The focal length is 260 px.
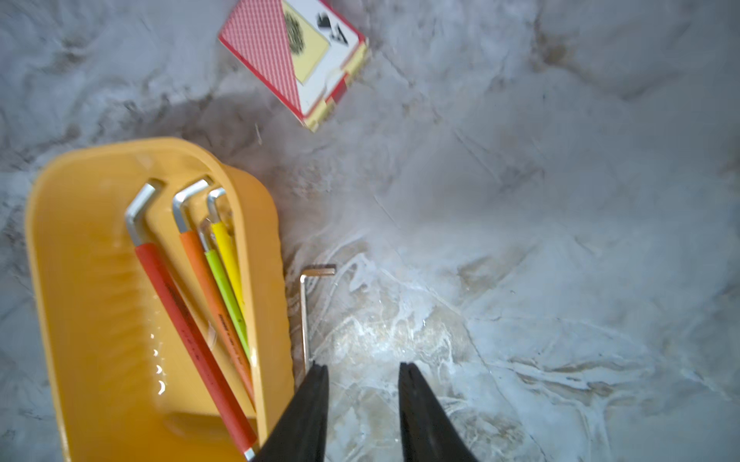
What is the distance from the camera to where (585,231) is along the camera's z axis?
0.573ft

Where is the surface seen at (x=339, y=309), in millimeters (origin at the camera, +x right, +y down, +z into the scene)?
(-21, 60, 210)

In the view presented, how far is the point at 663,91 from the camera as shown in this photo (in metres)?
0.161

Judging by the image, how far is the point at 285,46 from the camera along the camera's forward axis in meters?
0.179

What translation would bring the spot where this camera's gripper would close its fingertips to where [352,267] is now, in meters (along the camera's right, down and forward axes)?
(-0.010, -0.023, 0.110)

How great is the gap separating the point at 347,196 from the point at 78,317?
0.221m

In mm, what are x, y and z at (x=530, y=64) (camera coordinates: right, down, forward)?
(110, -103, 172)

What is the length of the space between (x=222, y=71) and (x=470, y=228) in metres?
0.226

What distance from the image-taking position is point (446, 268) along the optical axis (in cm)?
19.3

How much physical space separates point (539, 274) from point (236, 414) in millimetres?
251

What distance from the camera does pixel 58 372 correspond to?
18.5 centimetres

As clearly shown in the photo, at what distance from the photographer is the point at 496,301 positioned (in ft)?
0.619

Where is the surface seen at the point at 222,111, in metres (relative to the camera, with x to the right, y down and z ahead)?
(-0.117, -0.090, 0.213)

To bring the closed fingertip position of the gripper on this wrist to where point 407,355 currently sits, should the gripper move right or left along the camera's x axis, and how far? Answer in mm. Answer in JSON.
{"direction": "right", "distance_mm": 33}

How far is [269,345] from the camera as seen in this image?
16.9 cm

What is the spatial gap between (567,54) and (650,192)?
0.098 m

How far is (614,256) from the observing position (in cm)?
17.3

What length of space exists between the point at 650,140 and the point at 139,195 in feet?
1.219

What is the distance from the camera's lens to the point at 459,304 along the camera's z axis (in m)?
0.193

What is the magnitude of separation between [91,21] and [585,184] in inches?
16.30

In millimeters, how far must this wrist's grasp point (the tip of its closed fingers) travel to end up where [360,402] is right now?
144

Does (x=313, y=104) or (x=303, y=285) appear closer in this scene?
(x=313, y=104)

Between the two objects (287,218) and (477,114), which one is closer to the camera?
(477,114)

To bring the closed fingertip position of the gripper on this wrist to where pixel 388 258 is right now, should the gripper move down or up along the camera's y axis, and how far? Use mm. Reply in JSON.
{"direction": "up", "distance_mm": 30}

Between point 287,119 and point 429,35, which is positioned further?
point 287,119
